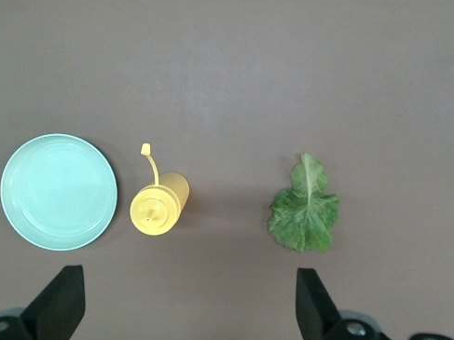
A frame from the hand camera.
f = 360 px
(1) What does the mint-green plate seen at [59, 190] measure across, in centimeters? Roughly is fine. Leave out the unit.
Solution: 20
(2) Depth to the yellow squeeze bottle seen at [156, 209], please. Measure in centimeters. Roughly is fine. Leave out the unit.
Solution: 45
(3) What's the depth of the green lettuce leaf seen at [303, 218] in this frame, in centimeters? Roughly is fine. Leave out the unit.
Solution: 61
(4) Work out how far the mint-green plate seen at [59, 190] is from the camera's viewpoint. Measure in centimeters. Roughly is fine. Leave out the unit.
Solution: 62
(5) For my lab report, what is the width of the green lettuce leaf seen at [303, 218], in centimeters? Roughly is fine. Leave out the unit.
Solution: 11
